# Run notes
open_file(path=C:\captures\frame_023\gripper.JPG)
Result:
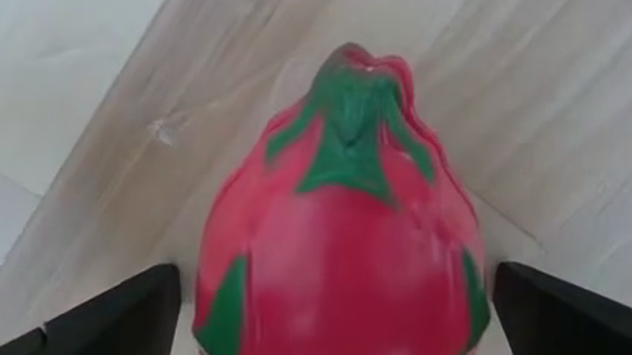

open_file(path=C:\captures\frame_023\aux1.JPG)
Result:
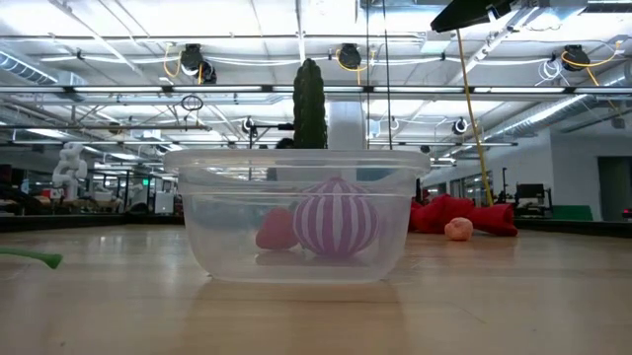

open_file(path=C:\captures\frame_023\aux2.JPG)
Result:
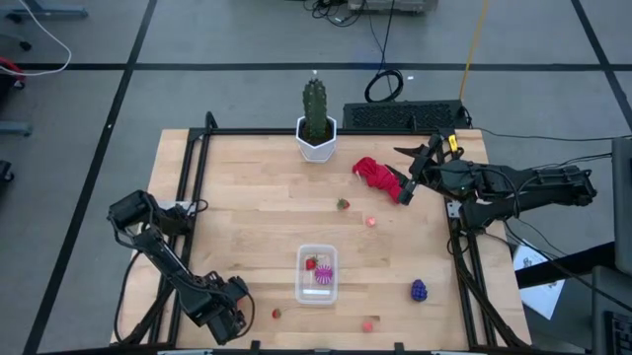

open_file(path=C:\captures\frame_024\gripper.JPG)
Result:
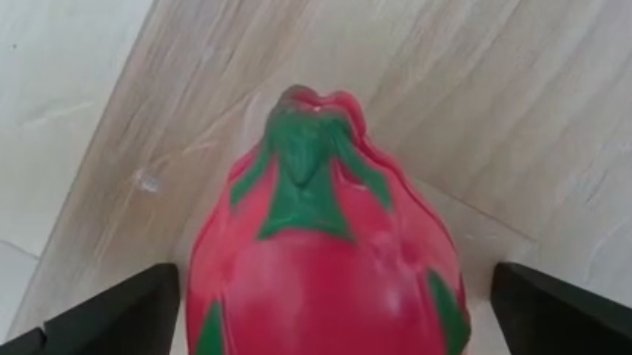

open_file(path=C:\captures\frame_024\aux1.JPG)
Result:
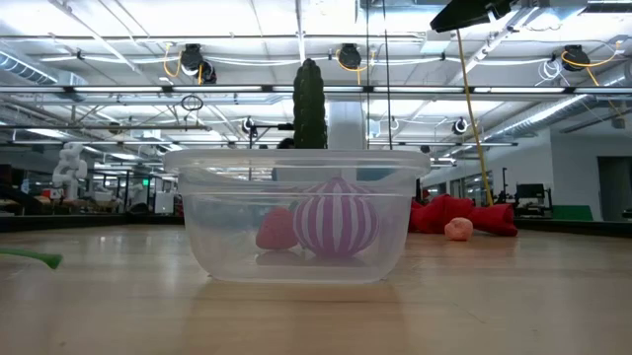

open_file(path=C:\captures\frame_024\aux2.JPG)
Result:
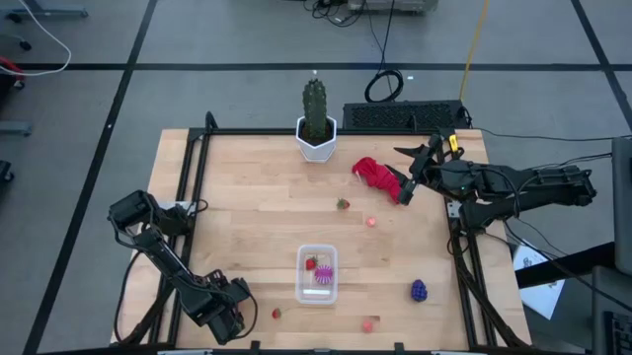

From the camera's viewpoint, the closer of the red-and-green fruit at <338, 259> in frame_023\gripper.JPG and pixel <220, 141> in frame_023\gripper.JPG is the red-and-green fruit at <338, 259> in frame_023\gripper.JPG.
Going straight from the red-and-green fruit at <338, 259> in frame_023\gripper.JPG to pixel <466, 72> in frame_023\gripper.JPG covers 6 cm.
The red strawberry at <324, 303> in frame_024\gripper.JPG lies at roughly 6 cm from the camera.
